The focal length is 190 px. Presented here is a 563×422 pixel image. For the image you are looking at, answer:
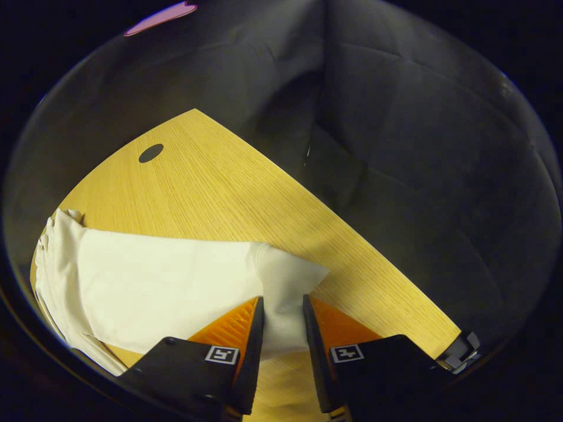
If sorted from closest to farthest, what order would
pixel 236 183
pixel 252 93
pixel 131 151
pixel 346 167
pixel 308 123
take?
1. pixel 236 183
2. pixel 131 151
3. pixel 252 93
4. pixel 346 167
5. pixel 308 123

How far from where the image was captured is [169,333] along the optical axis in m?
0.112

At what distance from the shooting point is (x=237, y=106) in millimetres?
458

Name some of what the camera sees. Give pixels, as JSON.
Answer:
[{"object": "sleeve", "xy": [165, 287]}, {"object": "garment", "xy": [54, 252]}, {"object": "wooden table", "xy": [236, 194]}]

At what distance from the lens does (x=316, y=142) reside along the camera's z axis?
60.0 cm

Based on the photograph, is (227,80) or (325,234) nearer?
(325,234)

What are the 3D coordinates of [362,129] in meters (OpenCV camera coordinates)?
(0.210, -0.245, 0.417)

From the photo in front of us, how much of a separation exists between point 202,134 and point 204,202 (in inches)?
7.05

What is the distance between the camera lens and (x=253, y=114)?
1.662ft

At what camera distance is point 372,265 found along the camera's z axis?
16.5 cm

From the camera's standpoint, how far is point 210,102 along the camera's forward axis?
1.325 ft

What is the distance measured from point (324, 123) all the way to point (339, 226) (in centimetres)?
47.2

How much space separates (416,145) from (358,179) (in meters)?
0.226

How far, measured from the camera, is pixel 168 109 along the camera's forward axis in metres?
0.345

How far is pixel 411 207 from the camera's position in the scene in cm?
43.5

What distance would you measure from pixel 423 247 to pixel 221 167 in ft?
1.956

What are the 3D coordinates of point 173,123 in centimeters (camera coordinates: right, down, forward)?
(-24.4, -22.6, 33.2)

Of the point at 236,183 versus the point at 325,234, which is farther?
the point at 236,183
